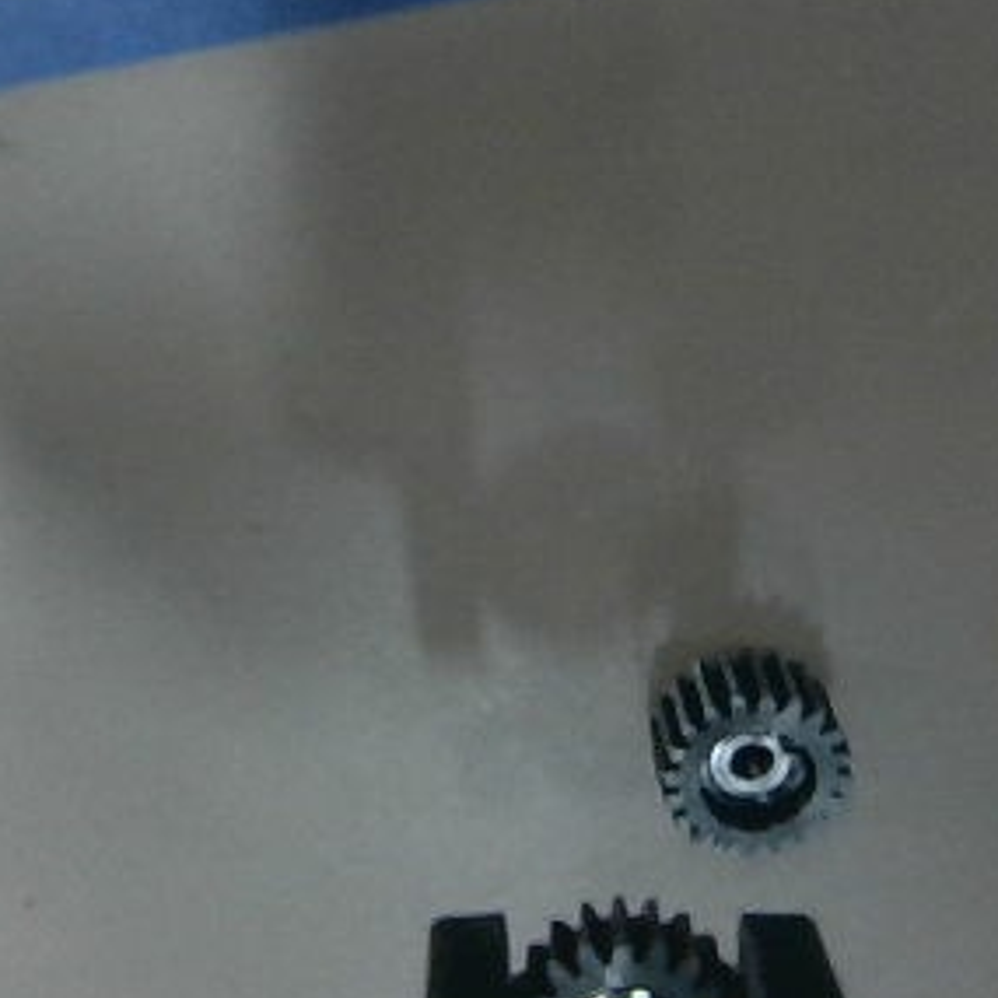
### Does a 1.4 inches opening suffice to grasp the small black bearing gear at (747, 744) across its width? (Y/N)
Y

